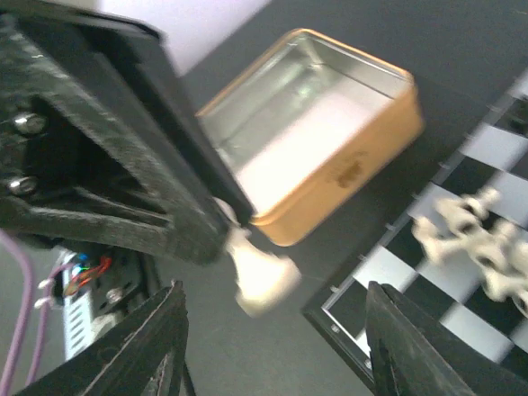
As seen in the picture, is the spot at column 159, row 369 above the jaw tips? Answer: No.
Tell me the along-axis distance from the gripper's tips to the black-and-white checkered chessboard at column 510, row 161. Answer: 16.2 centimeters ahead.
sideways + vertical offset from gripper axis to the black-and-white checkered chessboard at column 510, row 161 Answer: Go 16.9 centimeters right and 2.5 centimeters down.
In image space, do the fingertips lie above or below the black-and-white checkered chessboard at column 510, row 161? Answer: The fingertips appear below the black-and-white checkered chessboard at column 510, row 161 in the picture.
